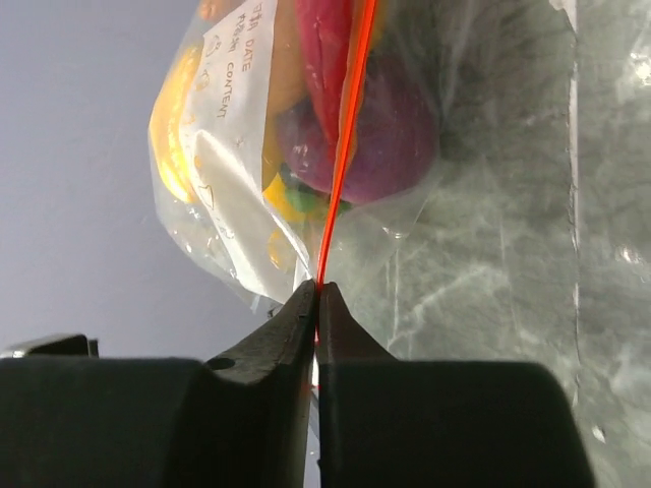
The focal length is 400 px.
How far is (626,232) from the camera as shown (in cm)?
12.7

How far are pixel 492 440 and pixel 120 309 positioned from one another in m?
0.656

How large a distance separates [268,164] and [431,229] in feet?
0.380

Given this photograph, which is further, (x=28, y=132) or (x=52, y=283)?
(x=52, y=283)

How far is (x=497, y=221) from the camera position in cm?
17.8

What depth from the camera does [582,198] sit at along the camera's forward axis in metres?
0.138

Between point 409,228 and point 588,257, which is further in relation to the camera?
point 409,228

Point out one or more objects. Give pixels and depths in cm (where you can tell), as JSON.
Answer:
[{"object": "fake food", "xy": [387, 132], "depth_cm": 16.0}, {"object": "orange-red zip strip", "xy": [341, 173]}]

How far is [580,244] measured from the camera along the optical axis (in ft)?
0.469

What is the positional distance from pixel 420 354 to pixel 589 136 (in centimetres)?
18.4

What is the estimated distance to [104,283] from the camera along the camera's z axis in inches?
22.76

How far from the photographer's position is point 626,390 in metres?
0.140

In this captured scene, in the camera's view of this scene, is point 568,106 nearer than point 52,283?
Yes

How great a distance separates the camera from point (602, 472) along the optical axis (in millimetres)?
158

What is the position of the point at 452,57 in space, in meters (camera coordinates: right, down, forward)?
(0.053, -0.083, 0.179)

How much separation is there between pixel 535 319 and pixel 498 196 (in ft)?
0.182

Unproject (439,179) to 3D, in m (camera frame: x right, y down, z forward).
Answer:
(0.056, -0.033, 0.209)

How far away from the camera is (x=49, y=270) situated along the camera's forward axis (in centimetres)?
55.1
